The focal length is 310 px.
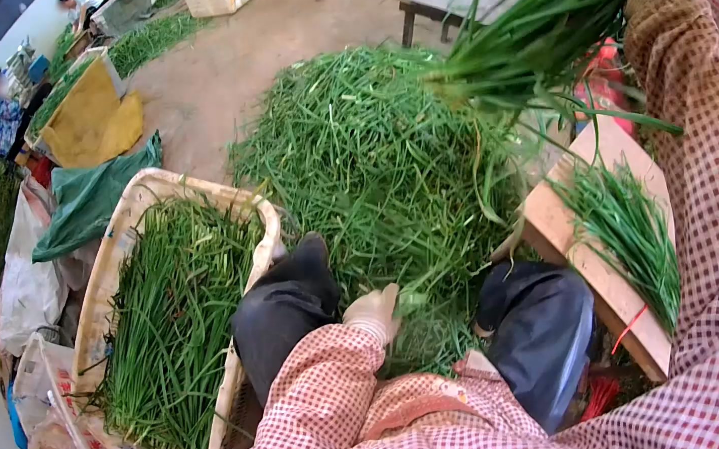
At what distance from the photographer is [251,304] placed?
421 mm

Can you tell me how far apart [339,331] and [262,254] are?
216mm

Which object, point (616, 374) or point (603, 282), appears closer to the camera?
point (603, 282)

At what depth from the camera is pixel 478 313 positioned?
2.492 feet

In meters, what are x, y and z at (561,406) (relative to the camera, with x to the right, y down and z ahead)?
(0.303, 0.282, 0.339)

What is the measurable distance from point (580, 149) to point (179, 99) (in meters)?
1.63

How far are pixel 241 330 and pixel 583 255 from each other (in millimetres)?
591

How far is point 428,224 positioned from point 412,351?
1.084 ft

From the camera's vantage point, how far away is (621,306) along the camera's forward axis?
1.344 ft

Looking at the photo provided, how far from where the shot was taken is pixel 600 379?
2.125ft

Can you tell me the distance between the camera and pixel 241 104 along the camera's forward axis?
1.17 metres

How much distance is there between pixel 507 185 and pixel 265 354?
89.3cm

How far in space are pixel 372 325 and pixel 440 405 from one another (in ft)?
0.54

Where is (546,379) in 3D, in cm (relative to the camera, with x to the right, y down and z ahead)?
(26.8, 22.8, 35.1)

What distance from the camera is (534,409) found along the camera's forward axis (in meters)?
0.34

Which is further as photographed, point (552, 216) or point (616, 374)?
point (616, 374)

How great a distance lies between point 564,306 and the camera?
39.5 cm

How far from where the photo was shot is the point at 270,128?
1084 millimetres

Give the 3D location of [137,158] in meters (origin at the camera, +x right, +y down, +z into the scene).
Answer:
(-0.938, -0.285, 1.028)

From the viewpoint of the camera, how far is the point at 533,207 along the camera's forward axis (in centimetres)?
50.8
